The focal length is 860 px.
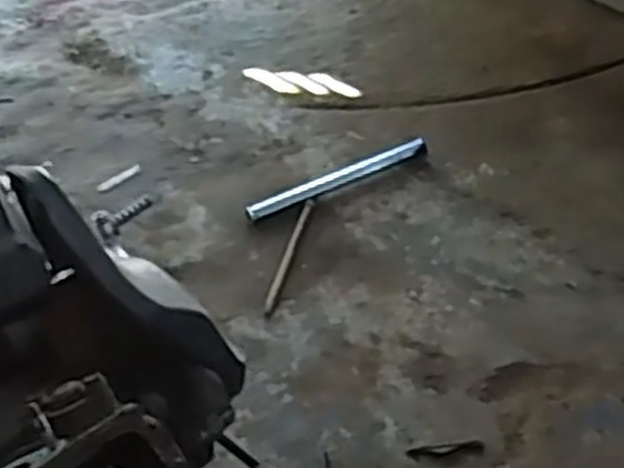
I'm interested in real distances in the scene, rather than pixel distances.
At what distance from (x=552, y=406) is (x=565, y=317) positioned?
0.153 m

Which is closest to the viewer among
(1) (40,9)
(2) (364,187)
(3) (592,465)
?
(3) (592,465)

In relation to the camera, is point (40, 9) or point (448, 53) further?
point (40, 9)

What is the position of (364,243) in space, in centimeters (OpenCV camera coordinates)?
(8.2, 1.5, 133.9)

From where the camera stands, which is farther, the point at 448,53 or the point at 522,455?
the point at 448,53

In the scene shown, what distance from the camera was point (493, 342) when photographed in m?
1.165

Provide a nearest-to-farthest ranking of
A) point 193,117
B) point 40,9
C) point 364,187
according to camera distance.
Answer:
point 364,187 → point 193,117 → point 40,9

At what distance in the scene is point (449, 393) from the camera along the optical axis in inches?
43.56

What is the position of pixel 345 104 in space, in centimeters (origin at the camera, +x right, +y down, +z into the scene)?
(6.3, -24.6, 162.7)

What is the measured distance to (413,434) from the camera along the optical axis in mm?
1056

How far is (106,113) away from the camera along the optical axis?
1.685 m

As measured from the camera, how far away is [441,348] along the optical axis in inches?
45.77

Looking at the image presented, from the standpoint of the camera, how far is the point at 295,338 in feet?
3.940

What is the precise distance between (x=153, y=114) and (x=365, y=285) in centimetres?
62.5

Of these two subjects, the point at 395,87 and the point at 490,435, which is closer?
the point at 490,435

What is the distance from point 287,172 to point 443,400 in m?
0.548

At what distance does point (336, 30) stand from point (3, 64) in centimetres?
73.6

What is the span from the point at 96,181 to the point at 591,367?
899 mm

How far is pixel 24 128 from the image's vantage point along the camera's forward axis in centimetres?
167.6

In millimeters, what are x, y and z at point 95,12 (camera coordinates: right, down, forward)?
(-513, -525, 2037)

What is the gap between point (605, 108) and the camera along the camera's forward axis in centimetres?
152.4

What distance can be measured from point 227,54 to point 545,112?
2.197 feet

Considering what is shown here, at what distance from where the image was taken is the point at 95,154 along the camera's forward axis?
158.6 cm
